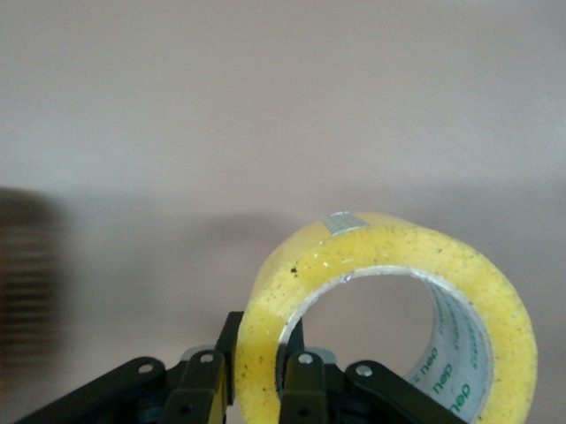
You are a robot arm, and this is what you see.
What's the depth to the spot at pixel (125,39)? Answer in cm.
=> 28.1 centimeters
What's the depth to the spot at pixel (60,30)? Answer in cm.
=> 27.8 centimeters
What's the depth to the spot at pixel (240,32)? Answer in cm.
=> 28.4 centimeters
What's the depth to the spot at pixel (162,215)? Answer in cm.
=> 29.4 centimeters
What's the depth to the spot at pixel (313,80)? Answer in cm.
=> 29.0 centimeters
